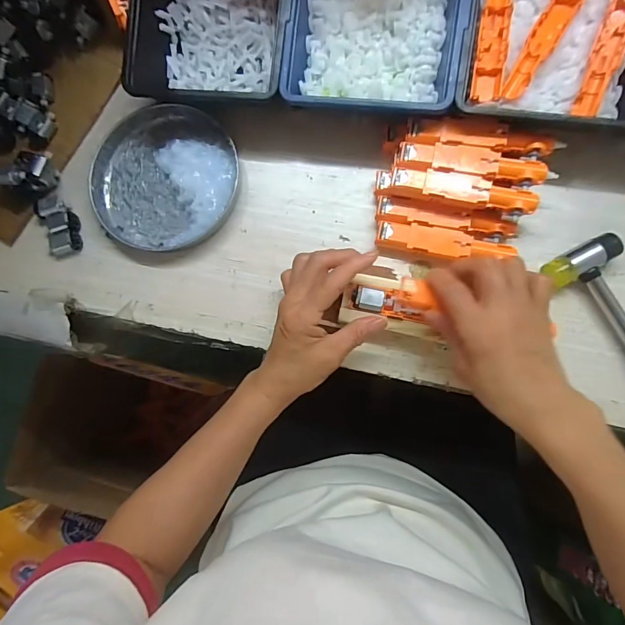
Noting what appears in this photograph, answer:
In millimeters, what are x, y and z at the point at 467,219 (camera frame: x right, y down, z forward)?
(135, -81, 348)

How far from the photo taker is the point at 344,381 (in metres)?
0.829

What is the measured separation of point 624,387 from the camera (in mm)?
337

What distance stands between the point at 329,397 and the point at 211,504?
19.89 inches

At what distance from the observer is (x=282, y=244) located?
383 millimetres

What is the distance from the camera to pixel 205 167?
1.239ft

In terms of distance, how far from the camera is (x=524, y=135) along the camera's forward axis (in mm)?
333

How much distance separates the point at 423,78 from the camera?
13.62 inches

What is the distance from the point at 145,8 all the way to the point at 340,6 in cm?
18.0

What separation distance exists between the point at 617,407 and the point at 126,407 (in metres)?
0.953

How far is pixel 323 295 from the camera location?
28.9cm

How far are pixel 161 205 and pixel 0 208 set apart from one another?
165mm

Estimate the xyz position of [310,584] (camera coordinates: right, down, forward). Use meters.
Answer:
(-0.001, 0.162, 0.238)

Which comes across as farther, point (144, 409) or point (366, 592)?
point (144, 409)

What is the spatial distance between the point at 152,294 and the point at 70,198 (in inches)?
5.15

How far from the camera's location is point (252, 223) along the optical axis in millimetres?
386

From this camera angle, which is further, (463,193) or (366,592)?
(463,193)

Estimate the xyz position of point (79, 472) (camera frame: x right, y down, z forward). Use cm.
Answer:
(-49.7, 34.1, 85.2)

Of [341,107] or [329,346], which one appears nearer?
[329,346]

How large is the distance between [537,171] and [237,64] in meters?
0.297

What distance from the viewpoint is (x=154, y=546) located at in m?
0.311

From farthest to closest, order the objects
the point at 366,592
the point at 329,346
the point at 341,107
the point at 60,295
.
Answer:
the point at 60,295
the point at 341,107
the point at 329,346
the point at 366,592

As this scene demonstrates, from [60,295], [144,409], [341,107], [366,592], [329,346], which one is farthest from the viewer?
[144,409]
